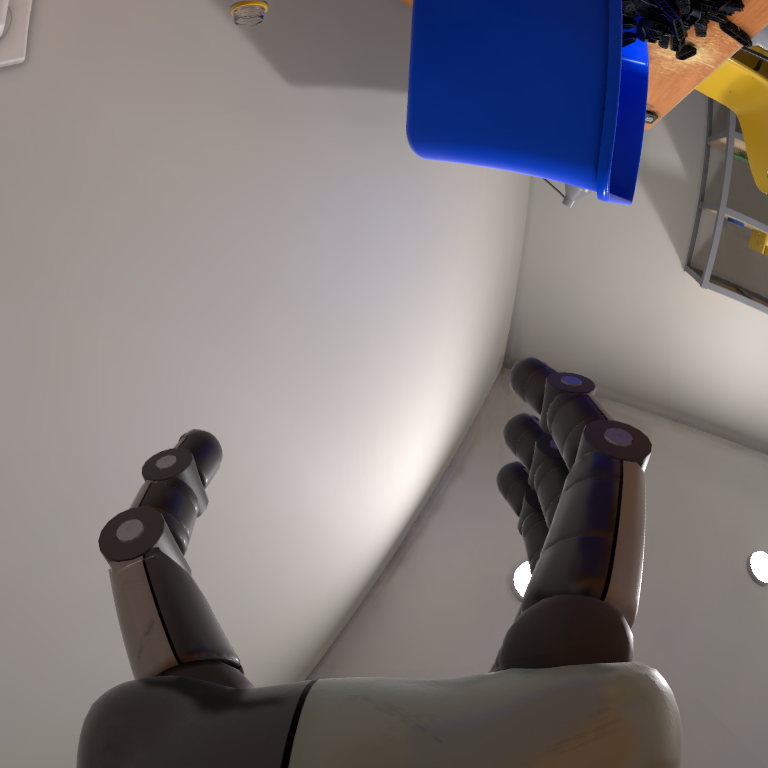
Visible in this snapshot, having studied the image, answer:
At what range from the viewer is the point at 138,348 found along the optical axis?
0.32 m

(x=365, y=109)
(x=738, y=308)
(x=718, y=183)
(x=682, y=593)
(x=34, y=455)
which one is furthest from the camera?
(x=738, y=308)

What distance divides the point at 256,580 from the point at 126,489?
1.278 ft

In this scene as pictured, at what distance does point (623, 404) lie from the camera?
8.083 feet

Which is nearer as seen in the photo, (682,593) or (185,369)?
(185,369)

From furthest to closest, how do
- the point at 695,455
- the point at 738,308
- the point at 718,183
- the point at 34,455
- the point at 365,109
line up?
the point at 695,455 > the point at 738,308 > the point at 718,183 > the point at 365,109 > the point at 34,455

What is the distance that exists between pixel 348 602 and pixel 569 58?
148.2cm

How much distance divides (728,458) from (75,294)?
3.41m

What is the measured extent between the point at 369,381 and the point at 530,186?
6.933 ft

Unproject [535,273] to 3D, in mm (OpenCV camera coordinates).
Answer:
(1089, -795, 2385)

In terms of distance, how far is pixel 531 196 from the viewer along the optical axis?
83.50 inches

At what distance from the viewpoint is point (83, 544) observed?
282mm

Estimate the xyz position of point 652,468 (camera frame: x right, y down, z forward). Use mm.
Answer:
(1749, 551, 1883)

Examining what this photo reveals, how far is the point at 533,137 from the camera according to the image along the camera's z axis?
26.4 centimetres

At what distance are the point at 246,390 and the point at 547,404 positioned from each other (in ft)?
1.47

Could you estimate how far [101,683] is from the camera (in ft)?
0.95

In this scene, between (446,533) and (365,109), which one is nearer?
(365,109)

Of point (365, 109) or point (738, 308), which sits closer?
point (365, 109)

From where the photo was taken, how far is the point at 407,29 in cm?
48.7

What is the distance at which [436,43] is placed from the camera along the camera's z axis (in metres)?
0.27

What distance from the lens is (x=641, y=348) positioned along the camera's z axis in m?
2.20

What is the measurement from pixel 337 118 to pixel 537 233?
2211 mm

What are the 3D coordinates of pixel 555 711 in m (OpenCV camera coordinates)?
(0.016, 0.031, 0.022)
